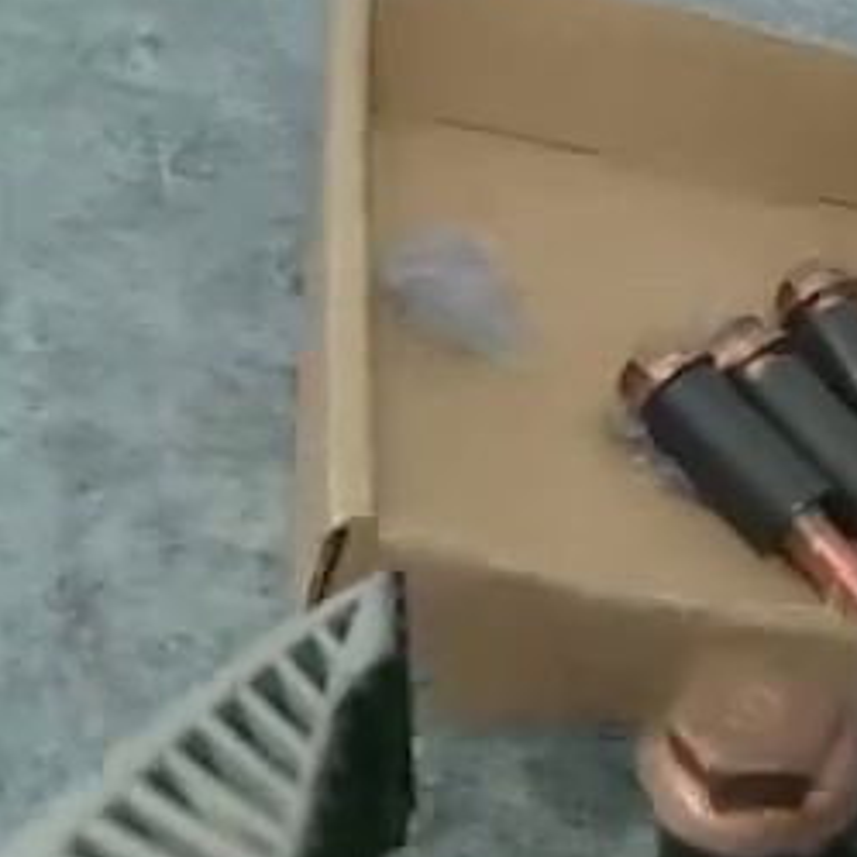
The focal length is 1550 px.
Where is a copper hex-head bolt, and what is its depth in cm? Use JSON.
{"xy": [731, 456], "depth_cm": 29.8}
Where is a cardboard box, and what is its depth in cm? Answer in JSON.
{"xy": [648, 156], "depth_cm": 37.8}
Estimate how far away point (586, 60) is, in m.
0.358
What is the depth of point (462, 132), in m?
0.366
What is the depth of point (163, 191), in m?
0.306
